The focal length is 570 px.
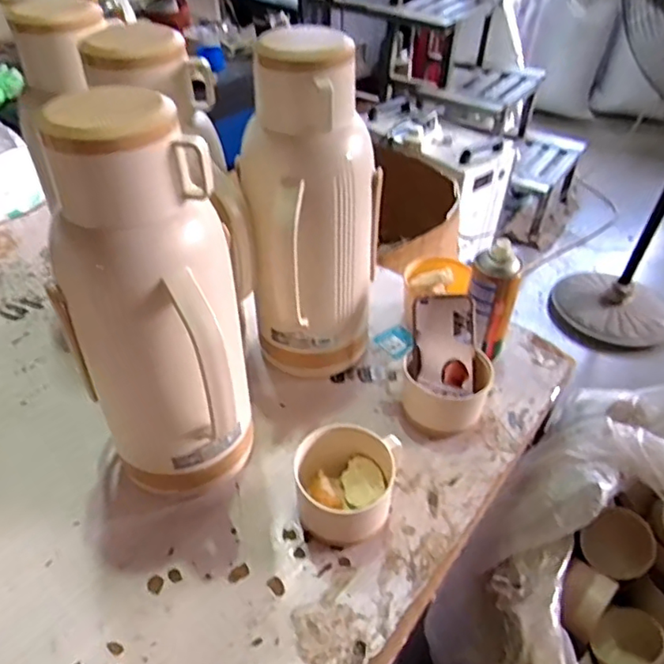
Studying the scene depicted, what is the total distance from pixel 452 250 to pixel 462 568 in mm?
819

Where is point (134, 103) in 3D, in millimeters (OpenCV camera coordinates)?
(-152, -176, 441)

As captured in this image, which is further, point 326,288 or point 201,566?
point 326,288

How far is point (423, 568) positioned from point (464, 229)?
5.776 feet

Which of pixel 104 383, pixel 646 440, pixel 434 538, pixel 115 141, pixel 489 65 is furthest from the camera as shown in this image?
pixel 489 65

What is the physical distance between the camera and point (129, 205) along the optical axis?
444 millimetres

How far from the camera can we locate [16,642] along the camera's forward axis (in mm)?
538

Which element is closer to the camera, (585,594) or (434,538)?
(434,538)

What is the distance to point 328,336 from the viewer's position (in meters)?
0.748

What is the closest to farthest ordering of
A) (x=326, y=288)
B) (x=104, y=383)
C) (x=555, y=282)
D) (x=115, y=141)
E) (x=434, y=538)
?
1. (x=115, y=141)
2. (x=104, y=383)
3. (x=434, y=538)
4. (x=326, y=288)
5. (x=555, y=282)

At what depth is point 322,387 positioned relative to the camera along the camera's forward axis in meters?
0.794

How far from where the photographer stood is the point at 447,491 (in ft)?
2.204

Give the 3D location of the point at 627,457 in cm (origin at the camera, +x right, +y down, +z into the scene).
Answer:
(41.4, 17.6, 80.0)

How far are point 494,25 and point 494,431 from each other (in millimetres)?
2378

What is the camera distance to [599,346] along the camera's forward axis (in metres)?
1.882

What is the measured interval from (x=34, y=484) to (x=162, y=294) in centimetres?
35.6

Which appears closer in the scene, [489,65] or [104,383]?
[104,383]

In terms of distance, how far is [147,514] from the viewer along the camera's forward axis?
638mm

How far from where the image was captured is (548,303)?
2.034m

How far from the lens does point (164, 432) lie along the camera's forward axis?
0.582 metres

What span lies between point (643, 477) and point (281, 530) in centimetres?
52.1

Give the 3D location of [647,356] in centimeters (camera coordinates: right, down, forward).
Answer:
(104.7, 8.3, 189.7)

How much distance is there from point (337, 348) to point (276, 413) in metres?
0.119
